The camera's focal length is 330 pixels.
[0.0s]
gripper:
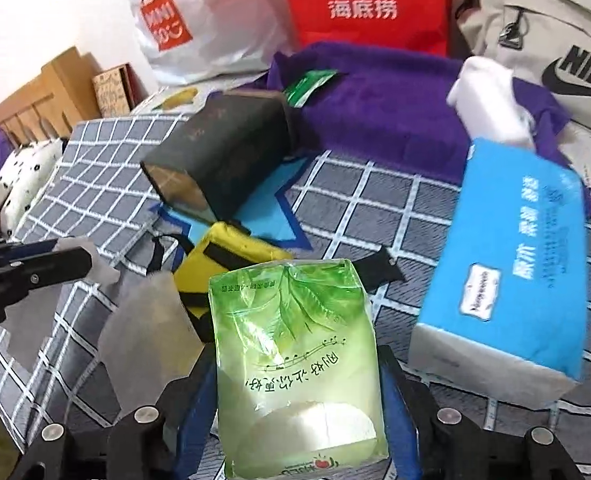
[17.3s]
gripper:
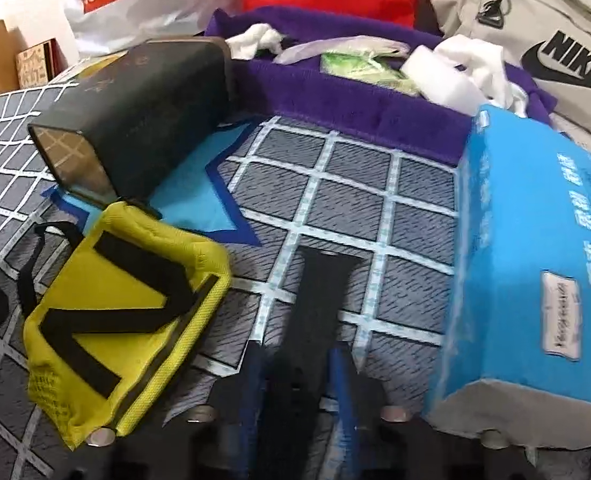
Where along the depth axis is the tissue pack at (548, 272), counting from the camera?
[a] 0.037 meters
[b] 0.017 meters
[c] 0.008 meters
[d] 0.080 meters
[d]
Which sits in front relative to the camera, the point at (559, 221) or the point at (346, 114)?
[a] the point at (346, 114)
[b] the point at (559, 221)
[b]
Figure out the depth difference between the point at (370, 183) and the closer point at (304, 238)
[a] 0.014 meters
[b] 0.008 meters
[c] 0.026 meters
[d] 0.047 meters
[c]
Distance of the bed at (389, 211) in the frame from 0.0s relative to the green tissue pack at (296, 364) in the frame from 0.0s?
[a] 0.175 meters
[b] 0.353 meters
[a]
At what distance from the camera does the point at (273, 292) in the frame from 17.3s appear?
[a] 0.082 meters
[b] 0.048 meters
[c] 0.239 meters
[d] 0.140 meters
[d]
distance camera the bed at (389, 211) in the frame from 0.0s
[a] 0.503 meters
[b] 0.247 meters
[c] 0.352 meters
[b]
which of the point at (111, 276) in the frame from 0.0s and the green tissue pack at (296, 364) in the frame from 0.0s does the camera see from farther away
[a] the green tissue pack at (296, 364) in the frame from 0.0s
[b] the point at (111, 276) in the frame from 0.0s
[b]
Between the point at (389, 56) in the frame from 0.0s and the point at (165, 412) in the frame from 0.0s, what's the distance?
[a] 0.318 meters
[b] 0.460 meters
[b]
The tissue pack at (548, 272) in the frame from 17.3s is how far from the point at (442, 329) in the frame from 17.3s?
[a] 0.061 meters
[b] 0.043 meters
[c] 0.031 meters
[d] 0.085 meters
[a]
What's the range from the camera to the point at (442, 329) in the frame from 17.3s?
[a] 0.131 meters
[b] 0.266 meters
[a]
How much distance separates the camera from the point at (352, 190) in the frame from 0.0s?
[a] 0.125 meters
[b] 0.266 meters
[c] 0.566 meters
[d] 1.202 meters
[b]
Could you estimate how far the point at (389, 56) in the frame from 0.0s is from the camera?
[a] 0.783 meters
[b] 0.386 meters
[b]
